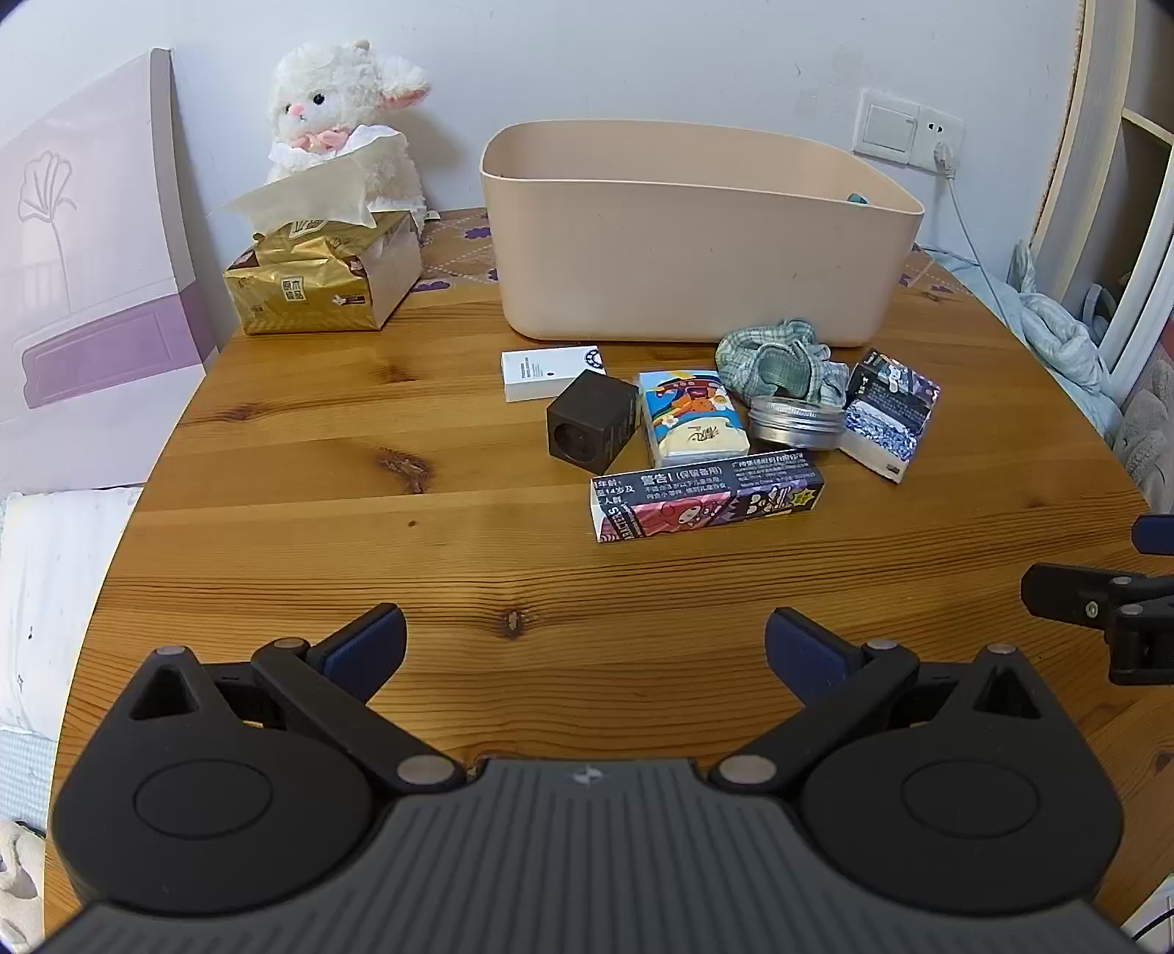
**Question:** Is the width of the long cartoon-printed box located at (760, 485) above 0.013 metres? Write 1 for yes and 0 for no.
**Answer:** 1

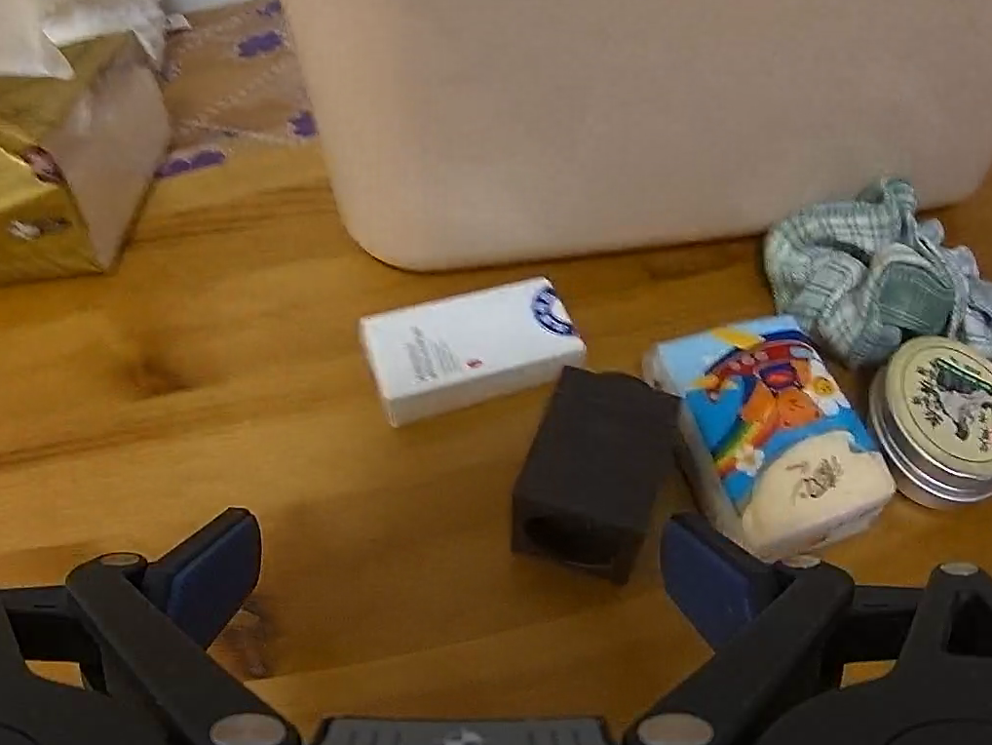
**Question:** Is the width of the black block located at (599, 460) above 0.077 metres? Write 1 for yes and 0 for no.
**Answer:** 0

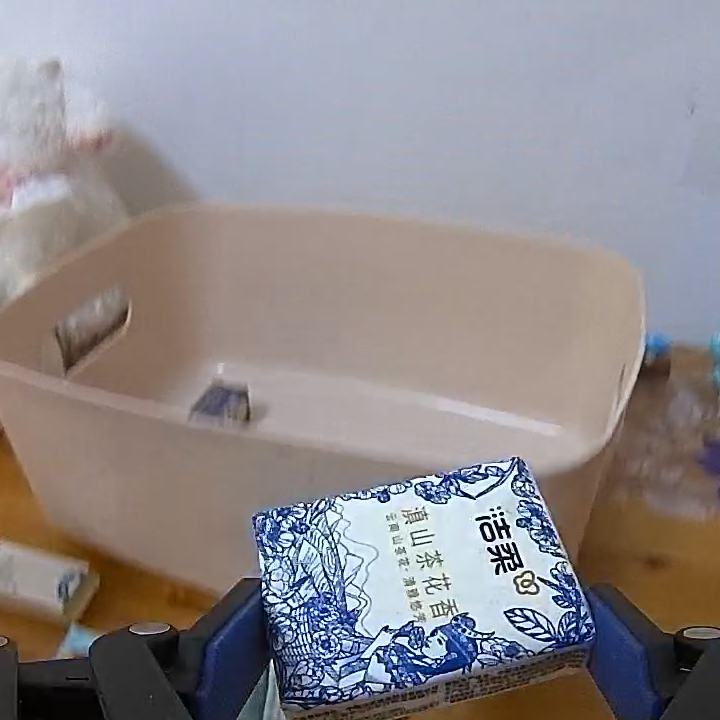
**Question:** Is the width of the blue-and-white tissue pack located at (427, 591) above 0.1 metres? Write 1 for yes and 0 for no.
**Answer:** 0

